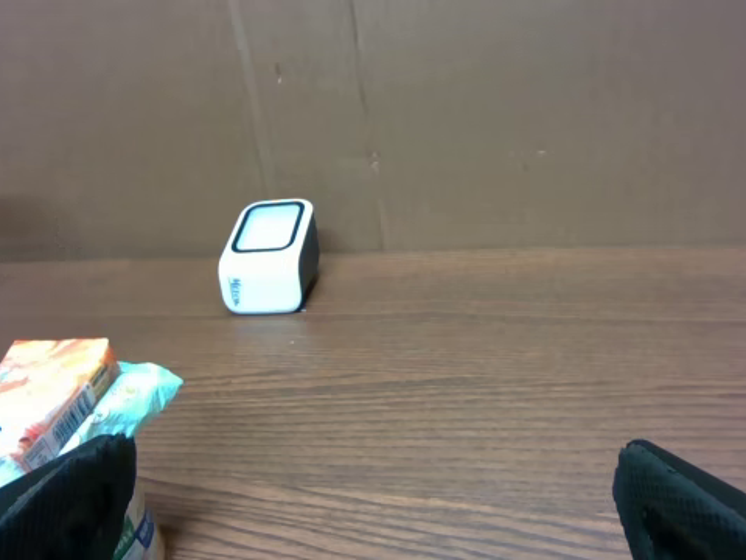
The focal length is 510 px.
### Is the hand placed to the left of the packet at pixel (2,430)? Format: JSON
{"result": false}

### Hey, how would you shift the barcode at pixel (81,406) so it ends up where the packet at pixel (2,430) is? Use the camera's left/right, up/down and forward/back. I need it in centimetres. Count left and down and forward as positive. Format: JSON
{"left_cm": 2, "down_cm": 0, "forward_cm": -3}

